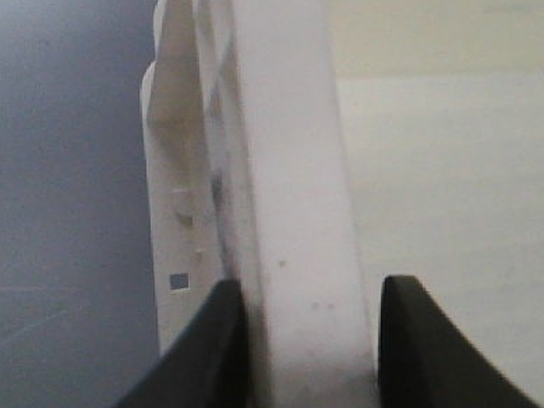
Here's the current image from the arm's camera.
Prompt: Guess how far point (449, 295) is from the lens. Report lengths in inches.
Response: About 12.6 inches

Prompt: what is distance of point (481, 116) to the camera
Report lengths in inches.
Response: About 13.5 inches

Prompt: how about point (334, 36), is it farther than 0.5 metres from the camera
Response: No

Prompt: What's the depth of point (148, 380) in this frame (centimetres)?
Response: About 8.5 centimetres

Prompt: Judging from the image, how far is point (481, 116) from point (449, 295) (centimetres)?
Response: About 9.4 centimetres

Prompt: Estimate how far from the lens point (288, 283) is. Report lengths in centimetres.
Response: About 9.5 centimetres

